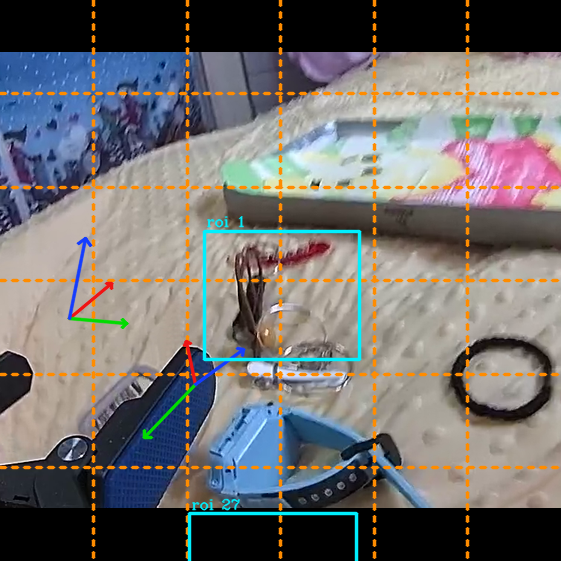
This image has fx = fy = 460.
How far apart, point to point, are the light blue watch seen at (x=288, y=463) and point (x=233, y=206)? As the crow flies, the light blue watch seen at (x=288, y=463) to point (x=233, y=206) is 273 mm.
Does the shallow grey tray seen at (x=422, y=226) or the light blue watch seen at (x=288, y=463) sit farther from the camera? From the camera's viewpoint, the farther of the shallow grey tray seen at (x=422, y=226) and the light blue watch seen at (x=288, y=463) is the shallow grey tray.
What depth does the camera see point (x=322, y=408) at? The photo places point (x=322, y=408) at a depth of 234 mm.
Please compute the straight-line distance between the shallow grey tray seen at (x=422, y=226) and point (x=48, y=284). A straight line from the shallow grey tray seen at (x=422, y=226) to point (x=48, y=284) would be 332 mm long.
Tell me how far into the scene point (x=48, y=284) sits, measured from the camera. Point (x=48, y=284) lies at roughly 387 mm from the camera.
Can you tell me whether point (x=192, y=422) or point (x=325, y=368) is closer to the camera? Looking at point (x=192, y=422) and point (x=325, y=368), the camera sits closer to point (x=192, y=422).
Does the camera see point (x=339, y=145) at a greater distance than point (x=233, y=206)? yep
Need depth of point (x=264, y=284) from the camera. Relative to the camera, point (x=264, y=284) sits at a depth of 331 mm.
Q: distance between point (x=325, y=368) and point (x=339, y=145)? In the real scene, point (x=325, y=368) and point (x=339, y=145) are separated by 386 mm, point to point.
